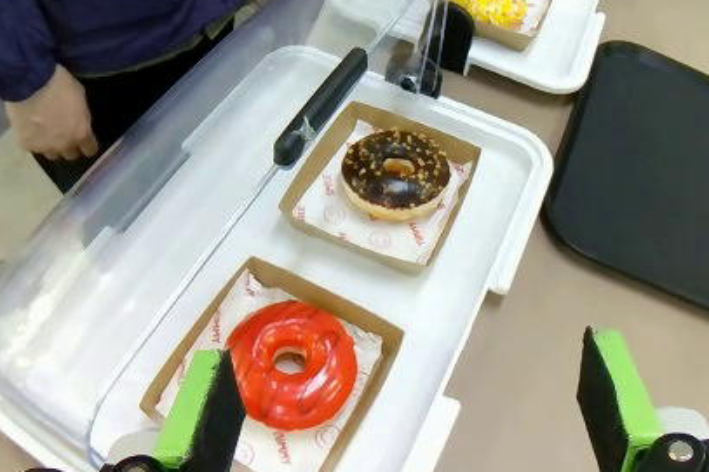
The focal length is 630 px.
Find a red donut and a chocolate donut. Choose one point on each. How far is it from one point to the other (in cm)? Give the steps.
Red donut: at (300, 399), depth ≈ 38.7 cm
Chocolate donut: at (392, 171), depth ≈ 53.5 cm
Gap in the image plane ≈ 16.0 cm
Depth gap = 53.5 − 38.7 = 14.8 cm
Straight-line distance = √(gap in the image plane² + depth gap²) = √(16.0² + 14.8²) = 21.8 cm
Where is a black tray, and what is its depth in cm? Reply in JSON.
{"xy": [668, 190], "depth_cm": 58.6}
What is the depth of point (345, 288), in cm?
48.5
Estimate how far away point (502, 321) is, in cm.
48.2
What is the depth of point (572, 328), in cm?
48.0
